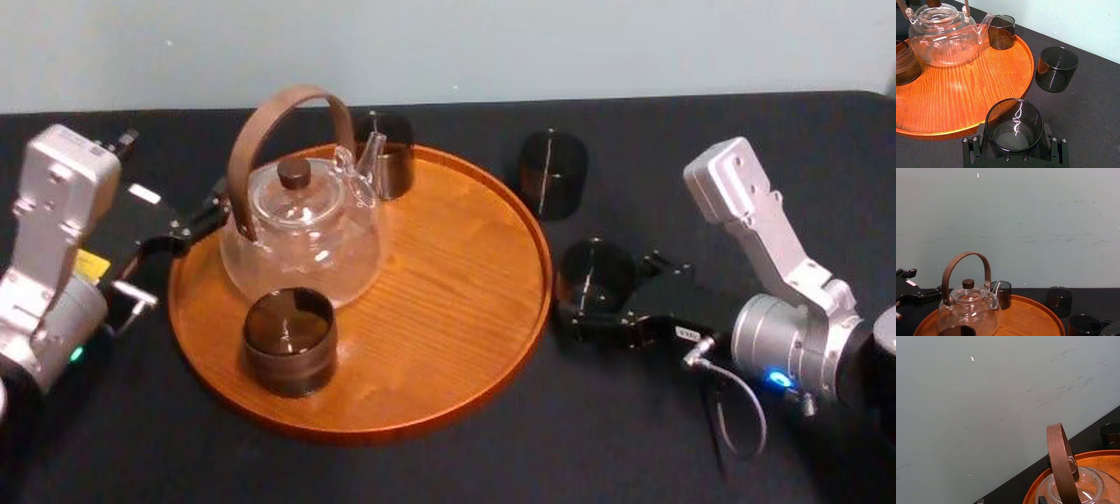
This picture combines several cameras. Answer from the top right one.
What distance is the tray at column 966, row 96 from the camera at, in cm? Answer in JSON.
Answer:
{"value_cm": 24.7}
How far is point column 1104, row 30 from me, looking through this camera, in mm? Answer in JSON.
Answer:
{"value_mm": 309}
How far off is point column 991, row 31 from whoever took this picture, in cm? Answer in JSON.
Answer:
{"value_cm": 31.7}
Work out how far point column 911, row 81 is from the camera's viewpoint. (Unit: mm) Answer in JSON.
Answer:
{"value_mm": 268}
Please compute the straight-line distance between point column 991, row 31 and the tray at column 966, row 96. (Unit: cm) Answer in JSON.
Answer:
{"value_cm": 16.3}
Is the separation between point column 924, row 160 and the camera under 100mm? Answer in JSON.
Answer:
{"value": false}
